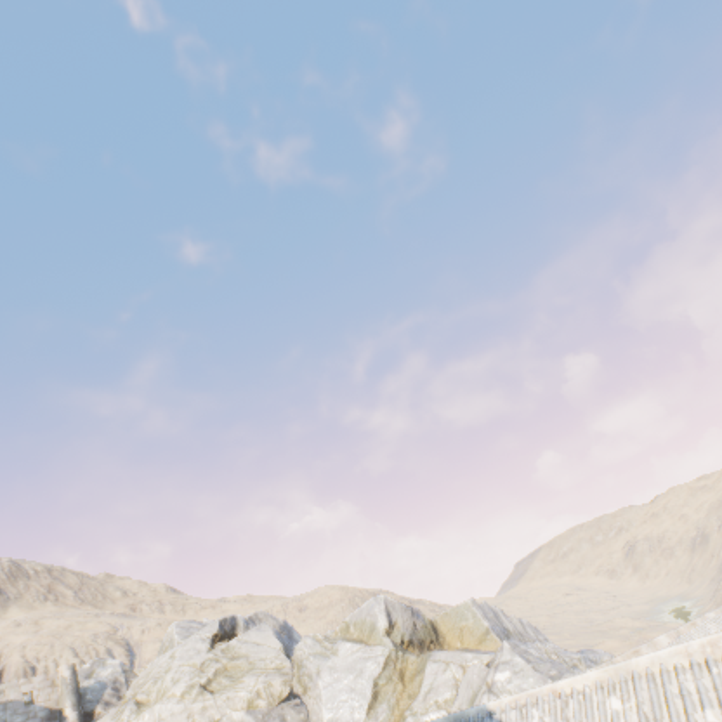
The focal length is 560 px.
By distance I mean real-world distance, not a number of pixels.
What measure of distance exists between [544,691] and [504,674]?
18.6 meters

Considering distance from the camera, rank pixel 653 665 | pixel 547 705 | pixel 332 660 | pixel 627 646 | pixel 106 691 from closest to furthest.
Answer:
pixel 653 665 < pixel 547 705 < pixel 332 660 < pixel 106 691 < pixel 627 646

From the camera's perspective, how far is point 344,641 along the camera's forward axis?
101 ft

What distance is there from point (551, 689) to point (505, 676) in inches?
732

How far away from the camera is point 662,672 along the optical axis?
6333 millimetres

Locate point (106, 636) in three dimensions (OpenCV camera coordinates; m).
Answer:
(-31.23, 34.41, 64.86)

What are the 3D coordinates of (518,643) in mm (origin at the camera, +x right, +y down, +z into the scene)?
(8045, 14674, 26829)

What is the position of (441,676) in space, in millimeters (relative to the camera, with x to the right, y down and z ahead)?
(4254, 16819, 27419)

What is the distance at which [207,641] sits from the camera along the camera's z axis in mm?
36737

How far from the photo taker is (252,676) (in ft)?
106

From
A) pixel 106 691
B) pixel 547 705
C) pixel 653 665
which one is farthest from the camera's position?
pixel 106 691

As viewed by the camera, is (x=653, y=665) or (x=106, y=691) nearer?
(x=653, y=665)

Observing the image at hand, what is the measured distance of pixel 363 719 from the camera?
26.2 meters

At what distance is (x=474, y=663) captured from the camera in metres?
25.2

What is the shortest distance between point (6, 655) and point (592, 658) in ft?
206

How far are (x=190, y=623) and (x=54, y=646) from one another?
28.5 m

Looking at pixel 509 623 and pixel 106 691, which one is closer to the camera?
pixel 106 691

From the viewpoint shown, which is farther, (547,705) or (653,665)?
(547,705)

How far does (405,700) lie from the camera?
1081 inches

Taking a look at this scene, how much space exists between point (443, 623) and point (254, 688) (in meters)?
12.4

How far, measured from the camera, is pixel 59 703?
100.0ft

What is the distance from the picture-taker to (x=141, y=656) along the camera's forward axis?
6087cm

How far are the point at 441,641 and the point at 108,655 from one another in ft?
151
